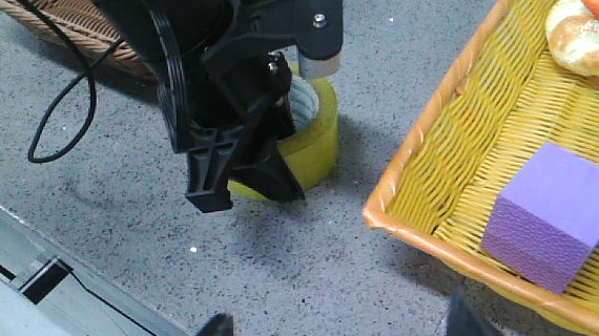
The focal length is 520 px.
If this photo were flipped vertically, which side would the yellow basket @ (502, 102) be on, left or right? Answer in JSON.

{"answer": "right"}

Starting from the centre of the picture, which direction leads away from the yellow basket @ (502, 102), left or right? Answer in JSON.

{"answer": "left"}

